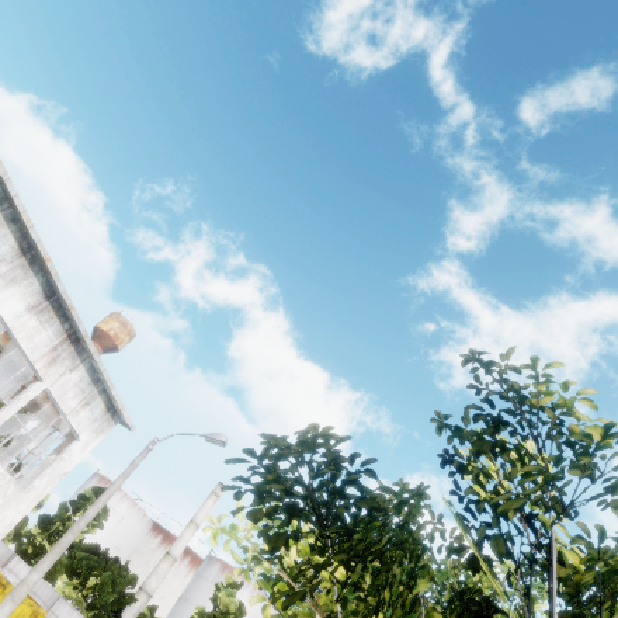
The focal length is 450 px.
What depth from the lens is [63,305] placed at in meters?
17.1

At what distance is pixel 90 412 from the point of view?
2043cm

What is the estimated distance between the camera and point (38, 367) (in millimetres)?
17302

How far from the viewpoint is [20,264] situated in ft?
49.8

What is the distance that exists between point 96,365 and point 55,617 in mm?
27365

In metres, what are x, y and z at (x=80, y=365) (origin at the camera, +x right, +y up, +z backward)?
(-9.41, -2.18, -19.02)

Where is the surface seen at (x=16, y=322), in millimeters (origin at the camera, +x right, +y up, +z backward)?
(-10174, -331, -15837)

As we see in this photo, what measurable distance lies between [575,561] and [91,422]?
2024 cm

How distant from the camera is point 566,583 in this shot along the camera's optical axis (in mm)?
5975

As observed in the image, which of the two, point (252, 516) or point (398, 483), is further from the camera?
point (398, 483)

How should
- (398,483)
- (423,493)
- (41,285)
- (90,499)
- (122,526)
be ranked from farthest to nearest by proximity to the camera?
1. (122,526)
2. (90,499)
3. (41,285)
4. (398,483)
5. (423,493)

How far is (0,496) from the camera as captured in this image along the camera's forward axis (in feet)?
59.0

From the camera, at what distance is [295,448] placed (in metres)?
3.59

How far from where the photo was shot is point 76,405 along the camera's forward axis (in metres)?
19.6

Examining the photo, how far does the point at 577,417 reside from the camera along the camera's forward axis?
13.0 ft

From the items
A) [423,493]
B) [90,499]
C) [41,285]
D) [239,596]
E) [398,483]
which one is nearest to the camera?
[423,493]

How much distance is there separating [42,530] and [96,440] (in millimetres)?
27017

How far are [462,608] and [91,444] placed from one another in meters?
19.1

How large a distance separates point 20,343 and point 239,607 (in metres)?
31.2

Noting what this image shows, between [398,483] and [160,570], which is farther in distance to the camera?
[160,570]

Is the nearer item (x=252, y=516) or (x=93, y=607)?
(x=252, y=516)

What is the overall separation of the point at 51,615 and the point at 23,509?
75.9 feet

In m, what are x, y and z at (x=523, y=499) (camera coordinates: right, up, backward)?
(1.47, -1.27, -3.24)
